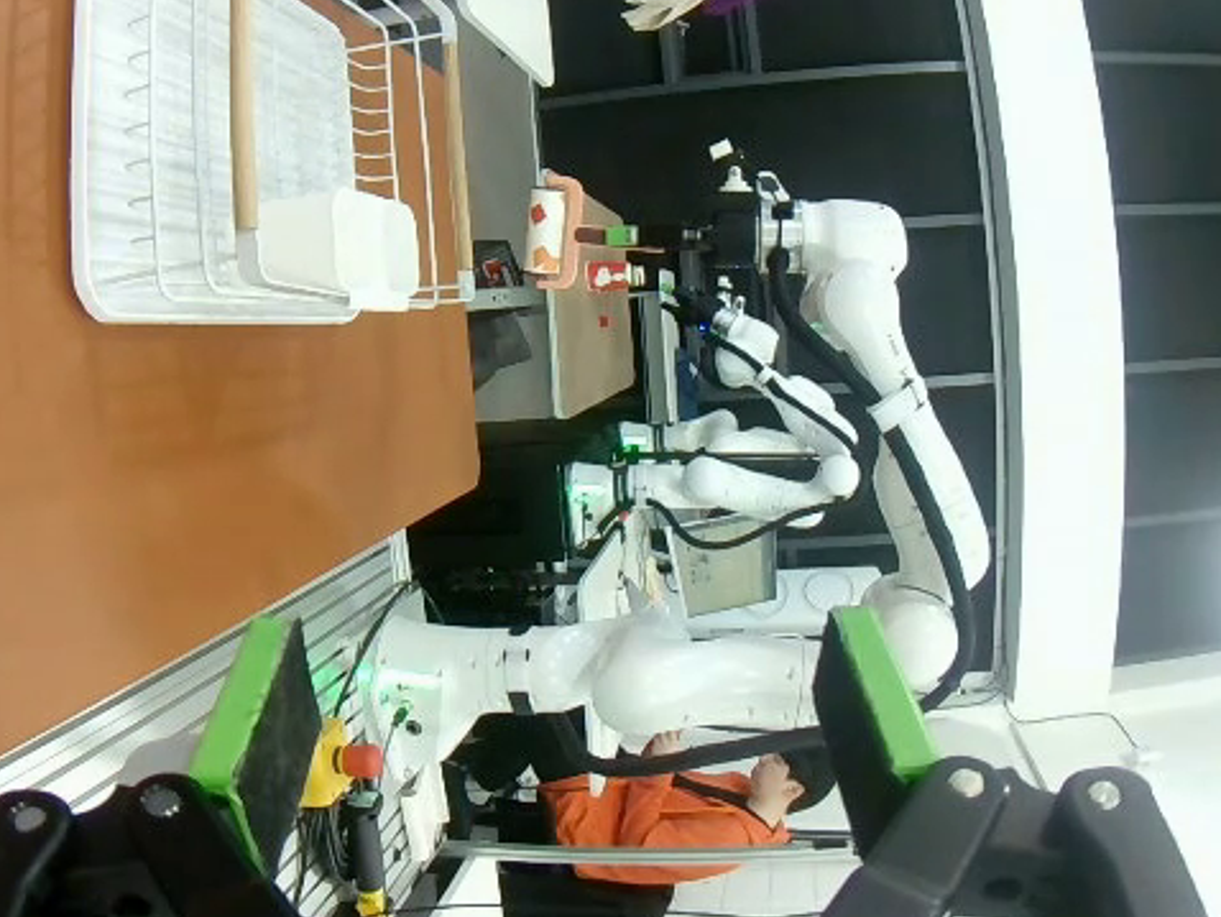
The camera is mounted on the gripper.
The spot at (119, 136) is 0 in above the work surface.
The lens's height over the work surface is 16 in.
